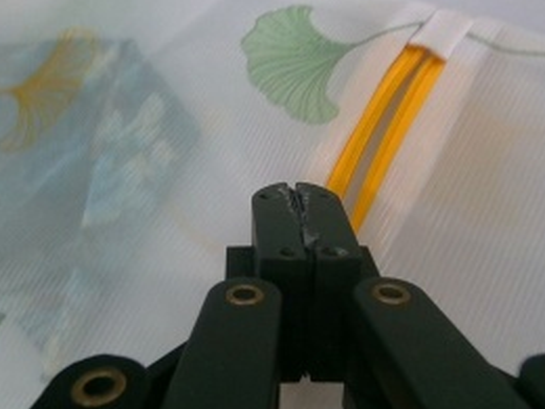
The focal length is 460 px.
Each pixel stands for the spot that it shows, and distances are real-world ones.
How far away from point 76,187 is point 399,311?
108mm

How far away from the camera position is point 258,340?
62mm

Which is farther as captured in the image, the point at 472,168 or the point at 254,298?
the point at 472,168

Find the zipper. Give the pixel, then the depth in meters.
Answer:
[382,114], 0.138 meters

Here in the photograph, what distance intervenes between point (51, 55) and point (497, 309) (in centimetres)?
17.0

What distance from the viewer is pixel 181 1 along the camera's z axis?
17.6 centimetres

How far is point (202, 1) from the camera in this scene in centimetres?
17.5

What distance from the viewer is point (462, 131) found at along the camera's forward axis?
130 mm

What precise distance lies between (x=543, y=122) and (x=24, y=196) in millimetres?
154

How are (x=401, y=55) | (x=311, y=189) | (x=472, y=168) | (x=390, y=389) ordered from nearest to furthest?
(x=390, y=389) < (x=311, y=189) < (x=472, y=168) < (x=401, y=55)

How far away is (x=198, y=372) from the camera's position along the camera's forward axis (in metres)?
0.056

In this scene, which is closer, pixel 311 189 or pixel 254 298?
pixel 254 298

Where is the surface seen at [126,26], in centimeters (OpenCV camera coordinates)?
(-5.6, -6.8, 17.3)

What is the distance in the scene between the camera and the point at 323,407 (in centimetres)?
9.8

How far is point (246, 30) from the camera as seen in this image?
0.164 meters

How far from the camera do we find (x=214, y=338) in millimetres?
62

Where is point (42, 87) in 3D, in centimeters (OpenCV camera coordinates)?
(-8.2, -4.2, 16.1)
